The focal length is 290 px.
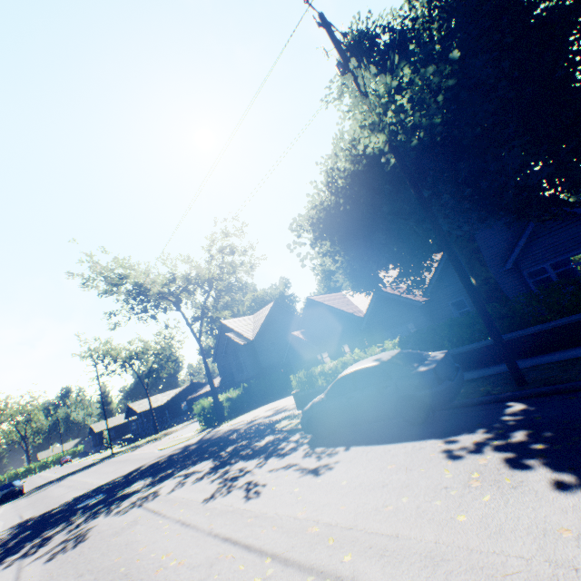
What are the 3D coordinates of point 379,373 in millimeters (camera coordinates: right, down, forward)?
(2279, 2117, 7402)

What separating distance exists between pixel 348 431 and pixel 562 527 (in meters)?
6.03

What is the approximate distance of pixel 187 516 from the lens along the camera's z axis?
642 centimetres

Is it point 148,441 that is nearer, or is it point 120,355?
point 148,441

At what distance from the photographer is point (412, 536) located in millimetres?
3277

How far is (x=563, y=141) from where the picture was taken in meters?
7.35

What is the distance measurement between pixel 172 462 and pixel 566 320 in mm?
16559

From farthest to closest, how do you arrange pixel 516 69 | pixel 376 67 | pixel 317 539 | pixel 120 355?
pixel 120 355 → pixel 376 67 → pixel 516 69 → pixel 317 539

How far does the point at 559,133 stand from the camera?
22.5 ft

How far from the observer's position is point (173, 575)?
4.32m

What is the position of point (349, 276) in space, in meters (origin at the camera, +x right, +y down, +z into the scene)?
(3.25, -0.78, 16.14)

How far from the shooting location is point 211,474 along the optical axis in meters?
9.30

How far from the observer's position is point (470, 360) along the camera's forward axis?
31.8 feet

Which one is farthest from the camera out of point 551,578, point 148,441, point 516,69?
point 148,441

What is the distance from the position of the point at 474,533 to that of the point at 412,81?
26.3 feet

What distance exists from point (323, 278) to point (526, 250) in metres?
55.9

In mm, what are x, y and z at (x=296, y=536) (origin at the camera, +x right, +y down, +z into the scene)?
(84, 3497, 4137)

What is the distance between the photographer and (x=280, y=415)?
1617 cm

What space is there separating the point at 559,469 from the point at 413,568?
2173 millimetres

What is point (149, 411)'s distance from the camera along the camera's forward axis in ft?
213

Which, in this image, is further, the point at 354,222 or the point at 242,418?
the point at 242,418

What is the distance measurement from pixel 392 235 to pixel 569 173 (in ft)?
15.6

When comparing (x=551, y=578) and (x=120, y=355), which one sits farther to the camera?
(x=120, y=355)
